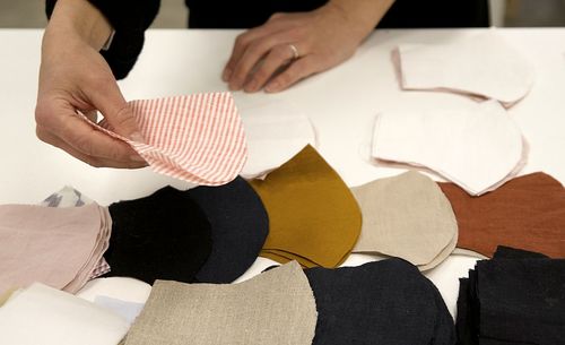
### How far from the camera would you say the cream fabric piece located at (454,144) is (centimetres)? Reply in plain English.
About 113.2 cm from the camera.

### Tell me how far it is between the fabric swatch located at (189,137) and the cream fabric piece located at (454,144). Give it in centimetres. Reply in plain English.
Just about 28.0 cm.

### Checking: how far is the fabric swatch located at (189,137) from my camera right now (centimetres)? Reply in plain English.
I'd estimate 103.3 cm.

### Please tell me the depth of the black fabric piece located at (158,238) as seen from the camera. Give it in centimetres. Reply in plain English.
Close to 104.3 cm.

### How far is it from the beige fabric piece located at (406,218) over to the spot at pixel (298,279) (centimetres)? Reply in plain English.
About 14.8 cm apart.

### I want to know how far the rounded fabric shape located at (309,213) is from the camera. Give it in centimetres. Reply in plain English.
Roughly 107.1 cm.

